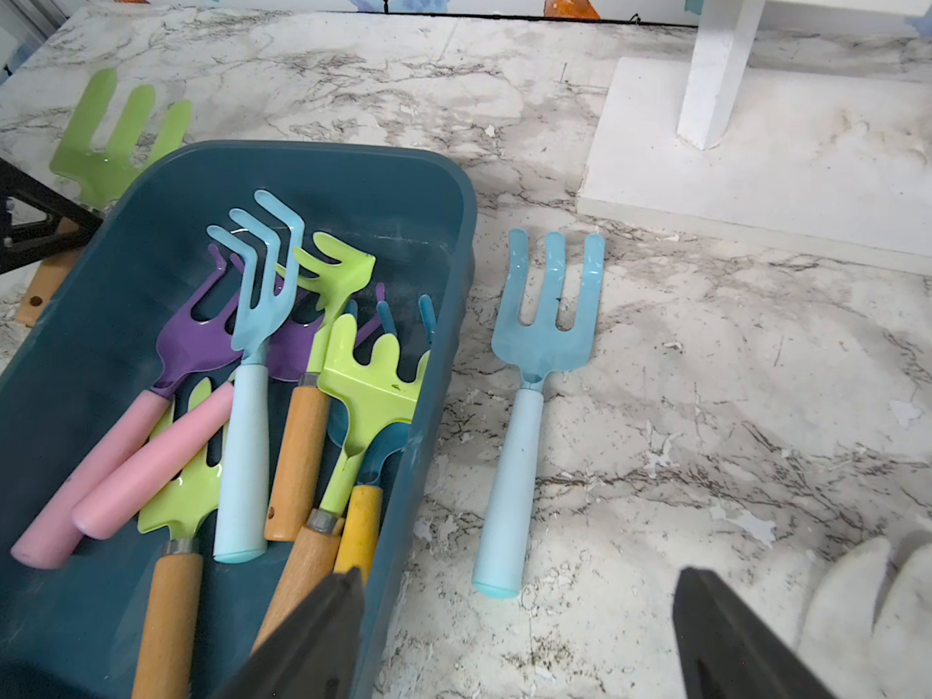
tool tip to the pale blue fork seen at <545, 316>	8.7 inches
